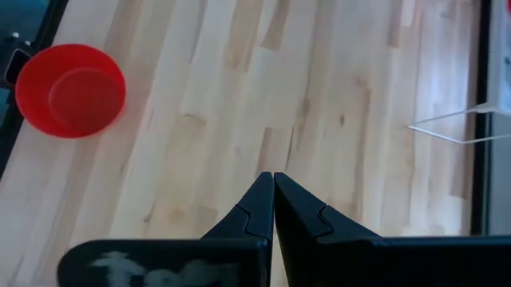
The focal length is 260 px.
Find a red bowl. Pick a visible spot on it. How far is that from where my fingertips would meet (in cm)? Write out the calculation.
Where the fingertips would meet: at (279, 186), depth ~ 10.9 cm
Red bowl: at (69, 84), depth ~ 35.0 cm
Ahead = object depth - fingertip depth = 35.0 - 10.9 = 24.1 cm
Right of the fingertips ~ -26.2 cm
Down from the fingertips ~ -9.8 cm
Straight-line distance = sqrt(ahead**2 + right**2 + down**2) = sqrt(24.1**2 + (-26.2)**2 + (-9.8)**2) = 36.9 cm
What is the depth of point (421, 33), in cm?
49.9
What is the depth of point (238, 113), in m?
0.399
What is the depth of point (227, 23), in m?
0.416
